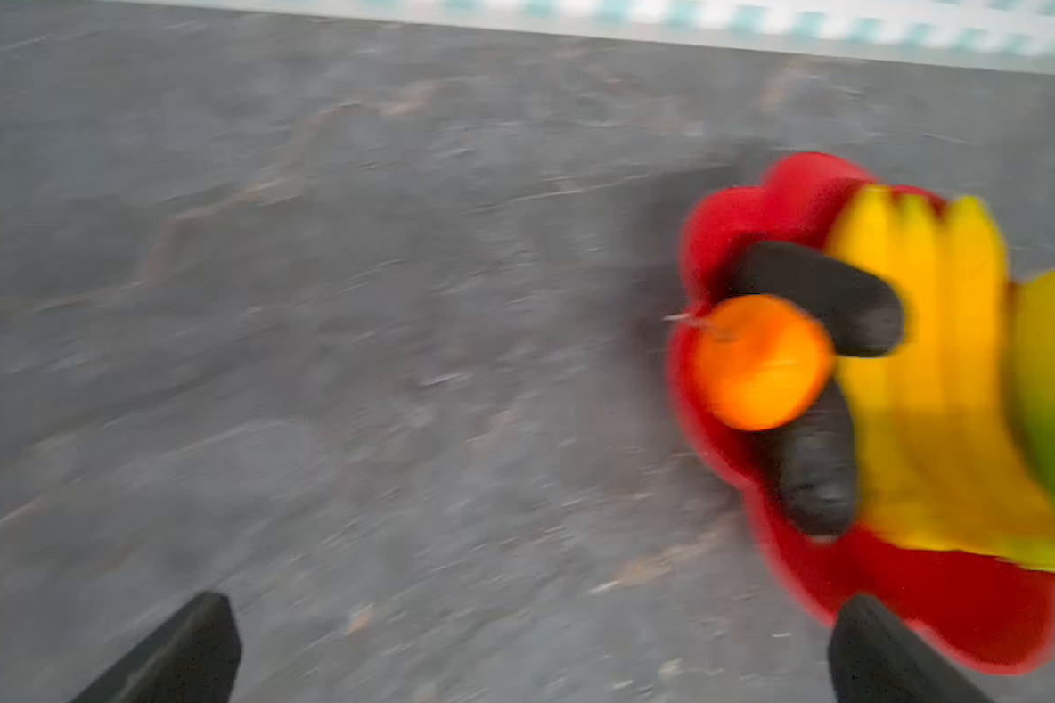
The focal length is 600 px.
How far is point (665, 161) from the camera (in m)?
0.406
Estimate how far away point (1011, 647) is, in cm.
26.3
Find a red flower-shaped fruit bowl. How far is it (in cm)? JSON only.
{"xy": [990, 608], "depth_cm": 27.6}
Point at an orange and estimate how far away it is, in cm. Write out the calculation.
Location: (764, 347)
Endpoints: (702, 321), (811, 402)
Size in pixels = √((811 - 702)² + (402 - 321)²) = 136 px
Real size ≈ 6.1 cm
Distance from the camera = focal length · real size / size in pixels = 600 · 6.1 / 136 = 26.9 cm
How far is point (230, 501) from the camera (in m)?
0.264
